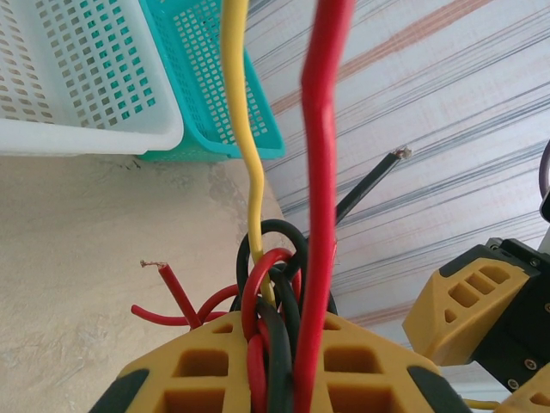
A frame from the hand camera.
Q: Check whether point (149, 281) lies at a greater depth than point (293, 393). Return a boolean.
A: true
Q: Camera-to-point (502, 110) range? Reply in plain English.
A: Close to 62 cm.
Q: Of point (348, 283) and point (509, 143), which is a longer way from the camera? Reply in plain English.
A: Point (348, 283) is more distant.
